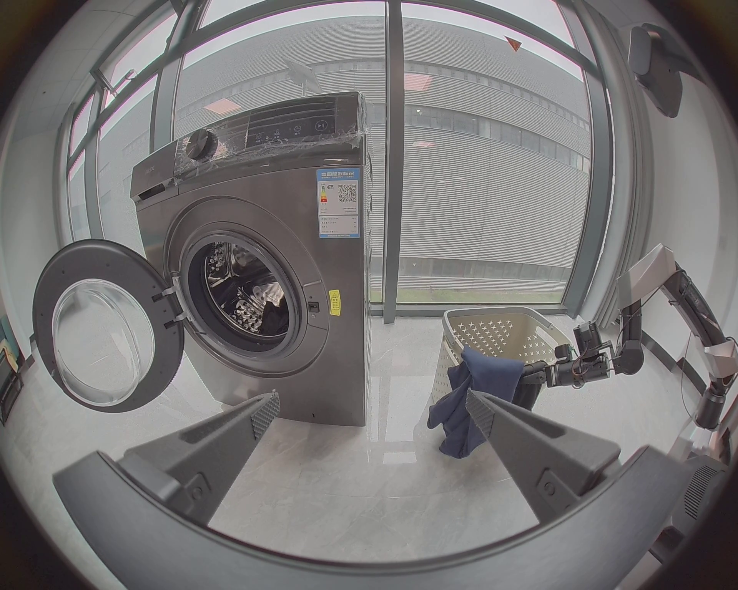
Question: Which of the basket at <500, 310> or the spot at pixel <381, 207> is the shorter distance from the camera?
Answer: basket at <500, 310>

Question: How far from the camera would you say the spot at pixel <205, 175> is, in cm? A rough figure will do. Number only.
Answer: 26

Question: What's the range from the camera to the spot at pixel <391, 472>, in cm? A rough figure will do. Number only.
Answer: 45

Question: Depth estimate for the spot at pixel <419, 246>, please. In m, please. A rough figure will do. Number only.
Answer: 1.10

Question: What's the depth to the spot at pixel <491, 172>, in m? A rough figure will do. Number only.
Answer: 0.90

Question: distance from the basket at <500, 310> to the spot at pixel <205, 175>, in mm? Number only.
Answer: 865

